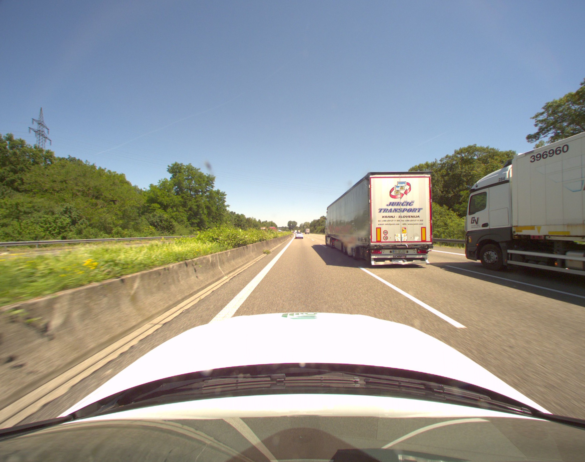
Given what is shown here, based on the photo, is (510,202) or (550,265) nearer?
(550,265)

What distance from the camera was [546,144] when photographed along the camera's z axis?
6.33 m

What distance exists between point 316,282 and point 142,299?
167 inches

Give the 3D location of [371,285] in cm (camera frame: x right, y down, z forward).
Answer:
(211, 153, 614)

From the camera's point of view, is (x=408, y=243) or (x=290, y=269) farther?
(x=290, y=269)

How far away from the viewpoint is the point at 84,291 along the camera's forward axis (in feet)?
9.61

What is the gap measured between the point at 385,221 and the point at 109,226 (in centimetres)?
3995

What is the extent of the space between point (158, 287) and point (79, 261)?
1.30 m

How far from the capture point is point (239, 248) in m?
10.4

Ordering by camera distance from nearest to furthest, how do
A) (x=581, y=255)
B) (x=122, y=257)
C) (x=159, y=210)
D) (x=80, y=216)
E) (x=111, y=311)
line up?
(x=111, y=311) → (x=122, y=257) → (x=581, y=255) → (x=80, y=216) → (x=159, y=210)

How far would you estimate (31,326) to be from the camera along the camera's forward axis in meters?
2.33

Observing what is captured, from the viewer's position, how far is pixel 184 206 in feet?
185

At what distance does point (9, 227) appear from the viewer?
1985 centimetres

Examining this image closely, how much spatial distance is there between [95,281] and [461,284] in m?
8.01

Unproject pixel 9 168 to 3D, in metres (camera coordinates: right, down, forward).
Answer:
(-59.55, -12.54, 45.43)

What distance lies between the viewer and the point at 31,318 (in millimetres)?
2339

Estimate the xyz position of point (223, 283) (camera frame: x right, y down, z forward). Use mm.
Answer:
(-2221, 1609, 6631)

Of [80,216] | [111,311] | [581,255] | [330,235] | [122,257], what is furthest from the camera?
[80,216]

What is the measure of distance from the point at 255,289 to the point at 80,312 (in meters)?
3.48

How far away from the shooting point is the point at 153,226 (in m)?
43.3

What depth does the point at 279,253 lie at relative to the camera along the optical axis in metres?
15.2

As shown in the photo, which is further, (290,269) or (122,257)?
(290,269)

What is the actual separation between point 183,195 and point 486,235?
192ft
